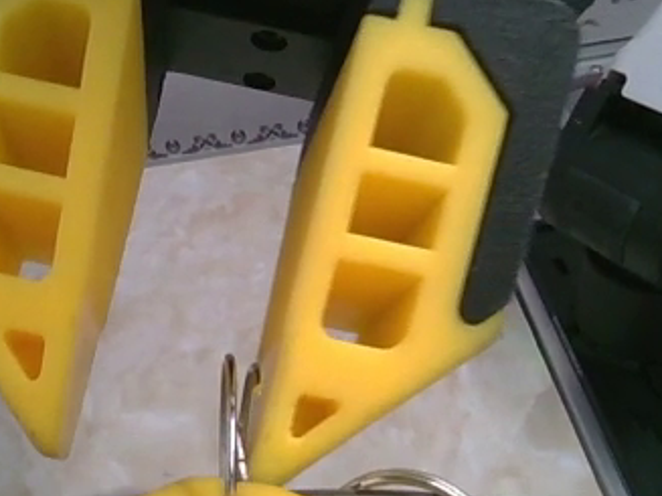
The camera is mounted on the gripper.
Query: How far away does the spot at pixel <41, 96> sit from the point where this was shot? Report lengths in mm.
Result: 93 millimeters
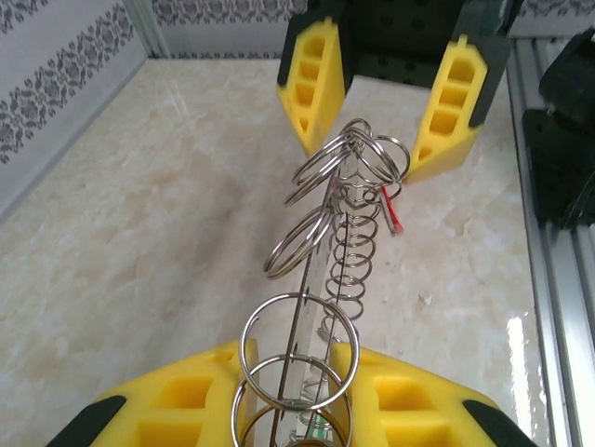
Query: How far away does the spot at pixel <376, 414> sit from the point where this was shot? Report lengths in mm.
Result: 61 millimeters
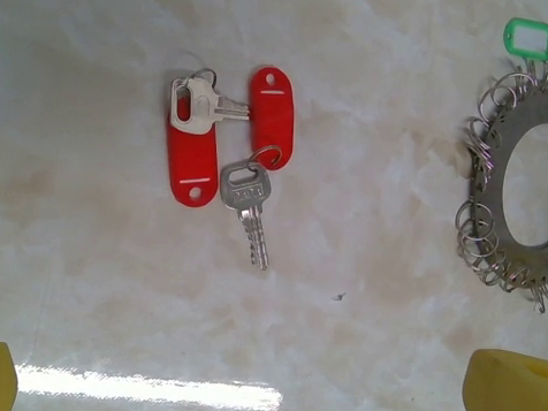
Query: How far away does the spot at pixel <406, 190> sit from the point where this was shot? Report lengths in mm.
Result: 267 millimeters
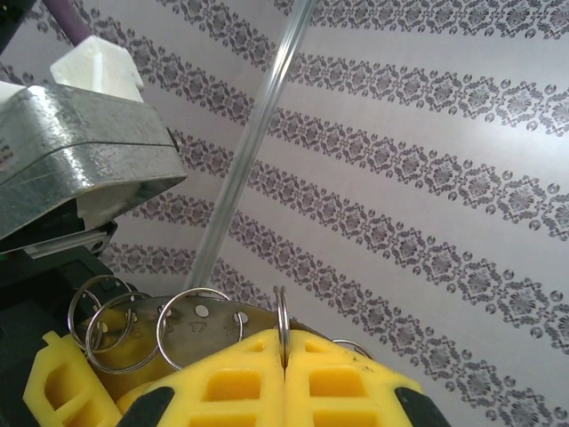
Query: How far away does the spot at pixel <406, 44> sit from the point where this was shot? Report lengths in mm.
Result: 661 millimeters
